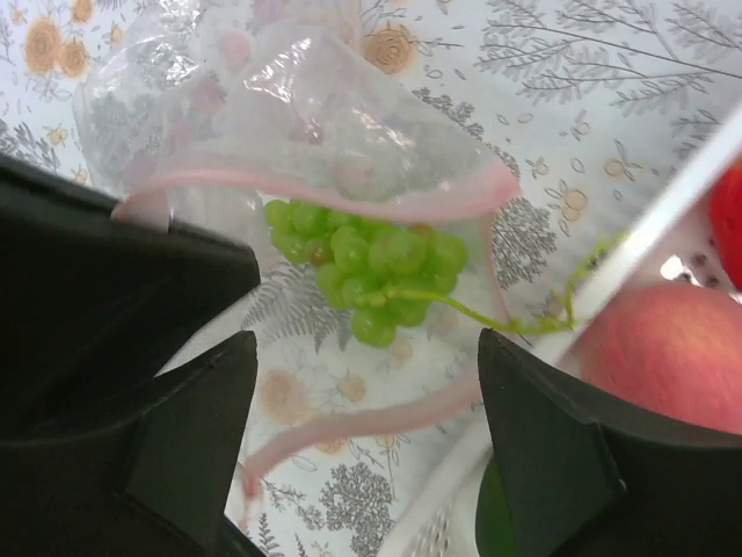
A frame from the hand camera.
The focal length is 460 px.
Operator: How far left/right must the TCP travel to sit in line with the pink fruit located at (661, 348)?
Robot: 111 mm to the right.
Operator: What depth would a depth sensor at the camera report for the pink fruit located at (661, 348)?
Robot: 170 mm.
